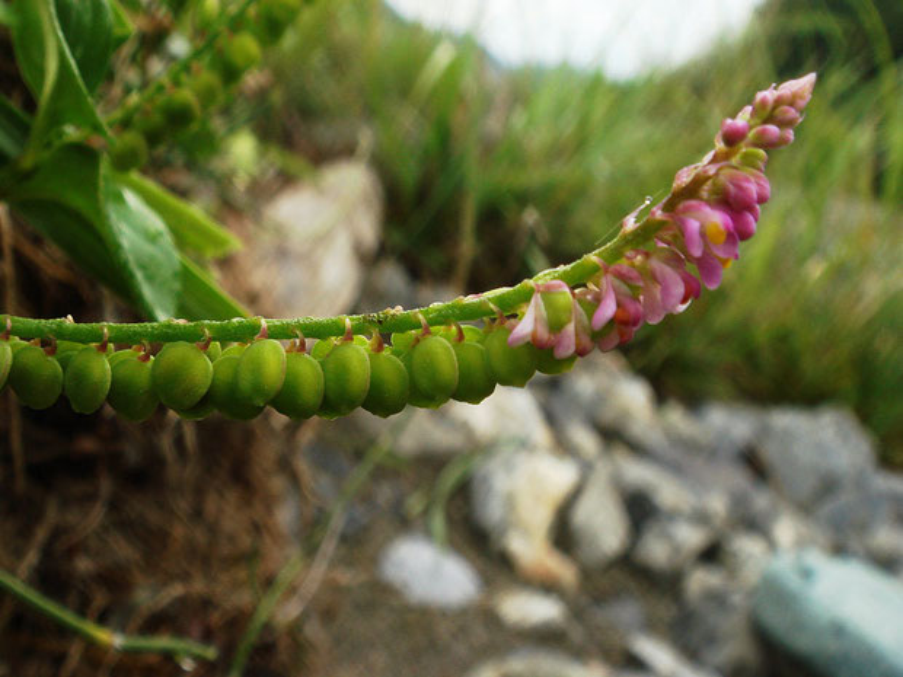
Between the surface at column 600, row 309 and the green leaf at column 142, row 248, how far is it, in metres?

Around 0.040 metres.

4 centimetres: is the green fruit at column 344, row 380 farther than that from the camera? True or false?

True.

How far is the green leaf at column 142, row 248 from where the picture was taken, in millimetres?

Around 105 millimetres.

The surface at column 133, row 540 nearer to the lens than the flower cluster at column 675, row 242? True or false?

False.

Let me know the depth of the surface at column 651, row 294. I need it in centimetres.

Around 8.4 centimetres.

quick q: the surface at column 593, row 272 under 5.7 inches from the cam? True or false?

True.

